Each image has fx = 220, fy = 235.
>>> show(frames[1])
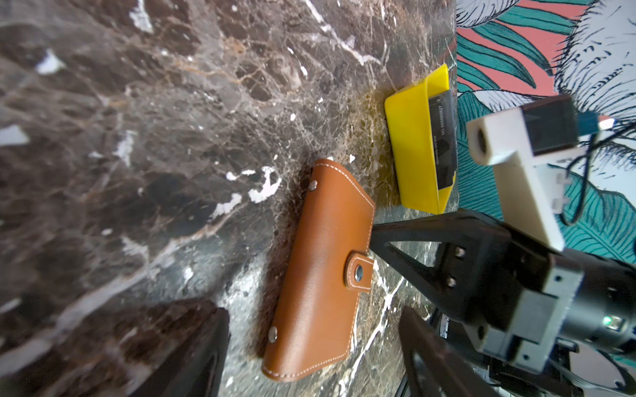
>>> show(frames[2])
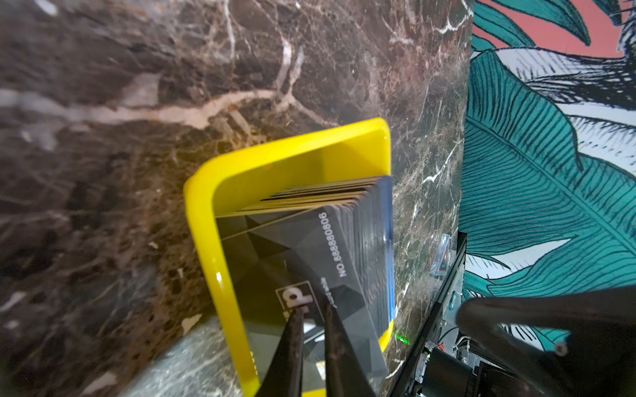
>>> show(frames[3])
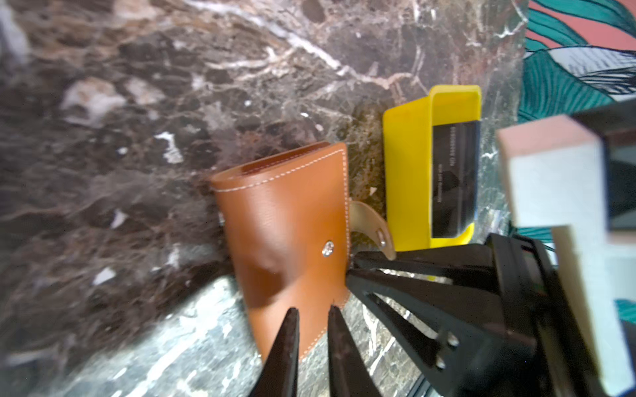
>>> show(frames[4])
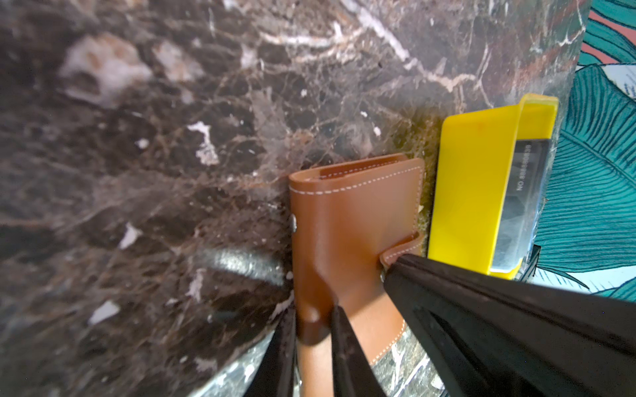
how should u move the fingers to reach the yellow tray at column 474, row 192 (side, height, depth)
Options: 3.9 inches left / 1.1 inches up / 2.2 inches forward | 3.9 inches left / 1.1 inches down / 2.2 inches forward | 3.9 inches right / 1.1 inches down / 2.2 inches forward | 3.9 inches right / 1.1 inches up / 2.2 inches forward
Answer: 3.9 inches right / 1.1 inches up / 2.2 inches forward
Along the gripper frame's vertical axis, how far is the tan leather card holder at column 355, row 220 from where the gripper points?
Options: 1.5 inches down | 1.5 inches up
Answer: 1.5 inches up
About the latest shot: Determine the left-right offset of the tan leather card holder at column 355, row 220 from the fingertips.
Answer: 0.7 inches right
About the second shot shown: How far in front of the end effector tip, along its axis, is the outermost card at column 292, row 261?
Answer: 0.3 inches
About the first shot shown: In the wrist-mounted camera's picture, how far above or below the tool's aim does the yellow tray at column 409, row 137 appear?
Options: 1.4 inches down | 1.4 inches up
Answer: 1.4 inches up
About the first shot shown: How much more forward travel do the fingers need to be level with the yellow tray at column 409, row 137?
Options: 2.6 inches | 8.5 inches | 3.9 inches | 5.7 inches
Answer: 5.7 inches
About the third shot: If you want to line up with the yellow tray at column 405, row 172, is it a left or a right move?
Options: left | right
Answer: right
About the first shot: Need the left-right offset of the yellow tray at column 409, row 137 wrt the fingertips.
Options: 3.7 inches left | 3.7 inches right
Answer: 3.7 inches right
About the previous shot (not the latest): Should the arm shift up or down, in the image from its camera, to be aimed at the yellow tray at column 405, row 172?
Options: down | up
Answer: up
